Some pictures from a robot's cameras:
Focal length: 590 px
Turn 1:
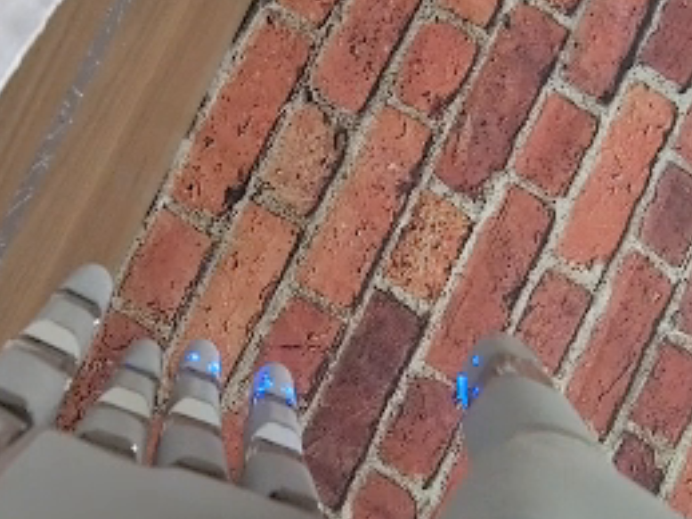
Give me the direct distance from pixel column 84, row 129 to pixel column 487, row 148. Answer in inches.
15.9

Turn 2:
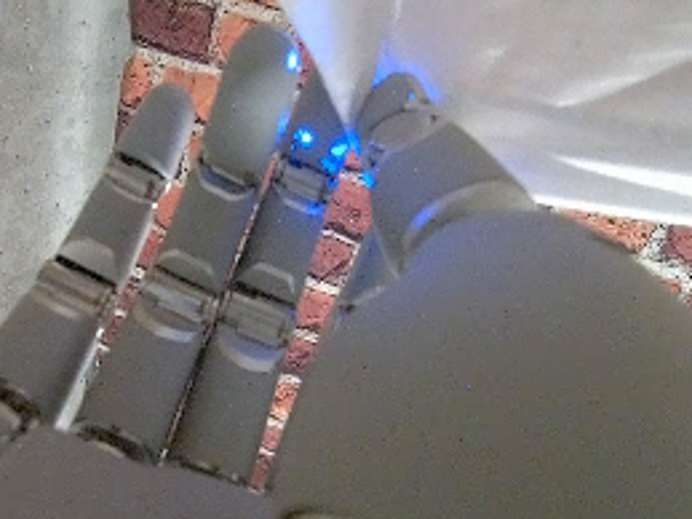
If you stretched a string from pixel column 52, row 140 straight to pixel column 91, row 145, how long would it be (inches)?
3.7

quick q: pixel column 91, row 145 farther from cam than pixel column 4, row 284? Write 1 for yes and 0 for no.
1

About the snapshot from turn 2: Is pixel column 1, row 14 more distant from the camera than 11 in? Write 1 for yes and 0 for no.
1

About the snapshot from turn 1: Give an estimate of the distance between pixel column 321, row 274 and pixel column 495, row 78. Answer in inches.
9.6

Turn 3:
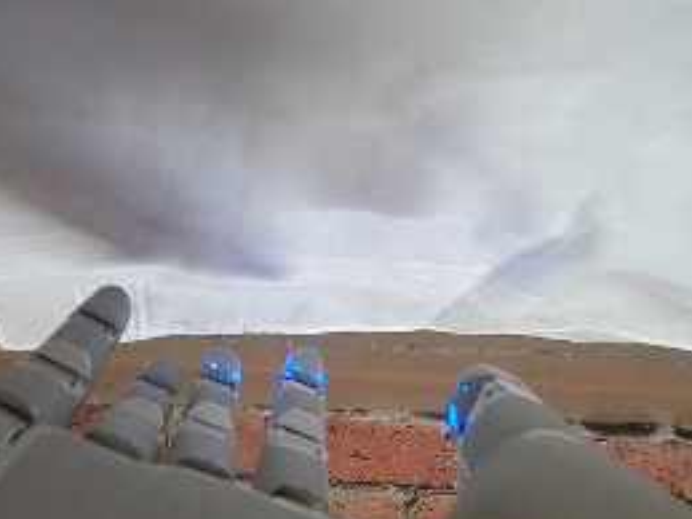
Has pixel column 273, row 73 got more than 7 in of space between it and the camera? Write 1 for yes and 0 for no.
0

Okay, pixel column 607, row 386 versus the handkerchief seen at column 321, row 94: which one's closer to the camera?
handkerchief seen at column 321, row 94

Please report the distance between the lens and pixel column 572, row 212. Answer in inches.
7.1

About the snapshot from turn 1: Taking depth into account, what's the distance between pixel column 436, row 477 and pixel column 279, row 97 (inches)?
14.1

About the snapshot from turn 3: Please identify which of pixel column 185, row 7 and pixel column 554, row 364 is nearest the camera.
pixel column 185, row 7

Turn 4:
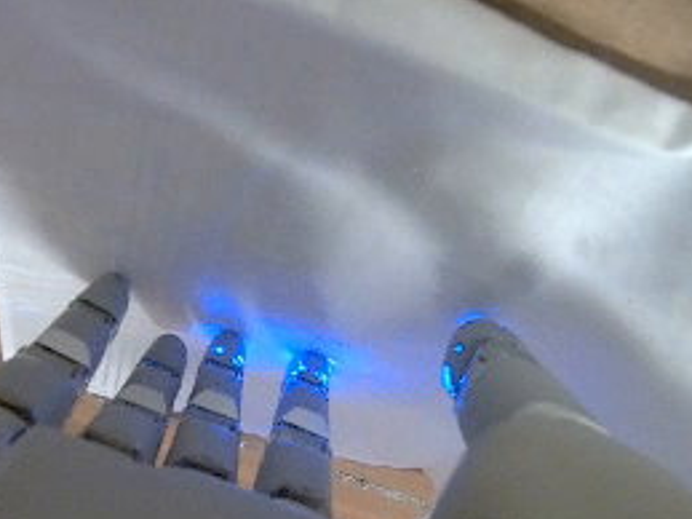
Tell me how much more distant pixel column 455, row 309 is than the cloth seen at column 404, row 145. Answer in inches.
1.3

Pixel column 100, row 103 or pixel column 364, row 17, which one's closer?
pixel column 364, row 17

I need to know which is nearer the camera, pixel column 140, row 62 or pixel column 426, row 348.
pixel column 140, row 62

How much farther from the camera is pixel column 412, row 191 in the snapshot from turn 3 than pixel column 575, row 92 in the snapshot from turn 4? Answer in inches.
2.8

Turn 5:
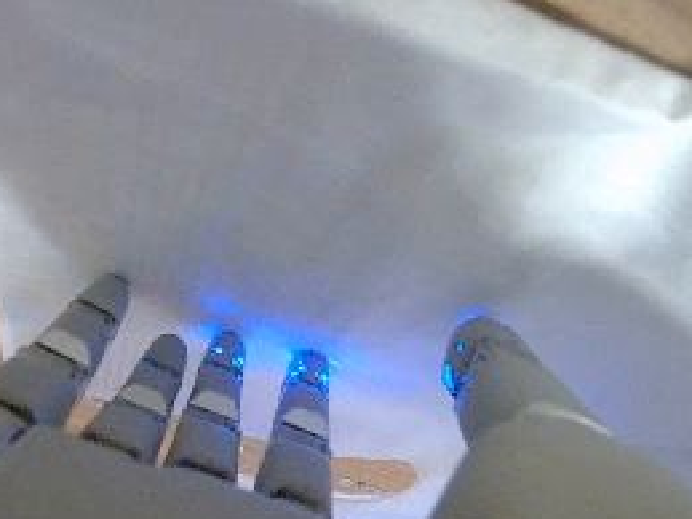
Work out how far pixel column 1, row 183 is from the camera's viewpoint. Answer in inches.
5.4

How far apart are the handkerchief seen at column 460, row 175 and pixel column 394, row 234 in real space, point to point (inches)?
0.8

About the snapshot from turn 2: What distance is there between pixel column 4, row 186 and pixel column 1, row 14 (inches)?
7.2

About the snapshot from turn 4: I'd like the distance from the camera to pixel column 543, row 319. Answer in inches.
5.4

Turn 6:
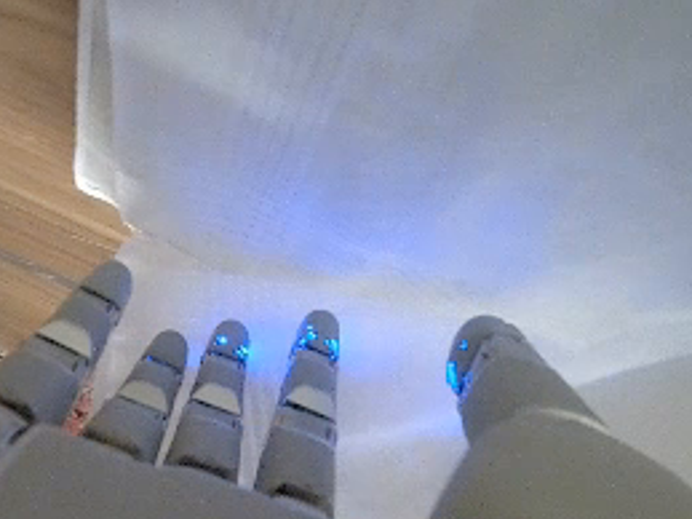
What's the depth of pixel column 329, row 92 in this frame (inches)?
6.1

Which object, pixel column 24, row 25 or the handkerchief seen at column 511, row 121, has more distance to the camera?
pixel column 24, row 25

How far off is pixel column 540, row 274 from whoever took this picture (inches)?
7.4

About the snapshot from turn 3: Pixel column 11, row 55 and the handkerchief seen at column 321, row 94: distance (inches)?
2.5

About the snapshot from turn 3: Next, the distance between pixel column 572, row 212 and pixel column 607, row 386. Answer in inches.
13.6

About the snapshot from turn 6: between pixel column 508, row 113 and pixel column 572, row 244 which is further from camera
pixel column 572, row 244

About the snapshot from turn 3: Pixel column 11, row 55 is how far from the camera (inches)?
4.6

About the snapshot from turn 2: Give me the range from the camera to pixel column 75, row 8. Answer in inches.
30.4

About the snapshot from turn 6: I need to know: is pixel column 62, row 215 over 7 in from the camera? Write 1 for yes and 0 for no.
1

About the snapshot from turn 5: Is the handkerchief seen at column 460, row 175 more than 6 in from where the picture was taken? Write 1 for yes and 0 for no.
0

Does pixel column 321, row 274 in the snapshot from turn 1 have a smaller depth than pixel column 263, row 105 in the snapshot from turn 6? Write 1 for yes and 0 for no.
0

